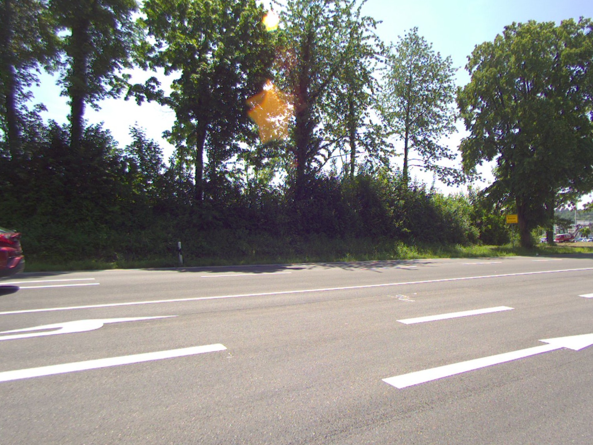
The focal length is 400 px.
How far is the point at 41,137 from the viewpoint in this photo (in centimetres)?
1756

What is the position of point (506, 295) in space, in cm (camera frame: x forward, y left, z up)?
(885, -471, -157)

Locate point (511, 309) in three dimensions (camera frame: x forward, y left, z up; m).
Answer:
(7.41, -4.03, -1.56)

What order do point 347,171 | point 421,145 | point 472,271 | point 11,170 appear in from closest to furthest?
point 472,271 → point 11,170 → point 347,171 → point 421,145

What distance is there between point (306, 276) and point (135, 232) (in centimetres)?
1029

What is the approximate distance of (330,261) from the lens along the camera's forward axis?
16.7 meters

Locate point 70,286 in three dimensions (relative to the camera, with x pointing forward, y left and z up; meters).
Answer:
(8.47, 4.83, -1.32)

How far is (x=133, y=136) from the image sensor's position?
1979 centimetres

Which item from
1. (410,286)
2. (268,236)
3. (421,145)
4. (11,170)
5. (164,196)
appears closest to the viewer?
(410,286)

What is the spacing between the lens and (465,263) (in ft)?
52.0

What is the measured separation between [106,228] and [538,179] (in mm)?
29406

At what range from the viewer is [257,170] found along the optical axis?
84.5ft

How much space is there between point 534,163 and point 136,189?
2732 centimetres

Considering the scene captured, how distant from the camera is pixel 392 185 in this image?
3132 centimetres

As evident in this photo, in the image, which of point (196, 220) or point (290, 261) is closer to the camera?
point (290, 261)

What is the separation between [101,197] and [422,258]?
600 inches

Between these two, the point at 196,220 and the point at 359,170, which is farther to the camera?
the point at 359,170

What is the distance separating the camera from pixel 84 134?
17631 mm

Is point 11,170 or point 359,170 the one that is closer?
point 11,170

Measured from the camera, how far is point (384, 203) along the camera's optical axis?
27428mm

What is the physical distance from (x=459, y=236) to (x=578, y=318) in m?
26.5

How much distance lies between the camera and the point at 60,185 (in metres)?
17.0

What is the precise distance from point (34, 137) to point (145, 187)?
17.2 feet
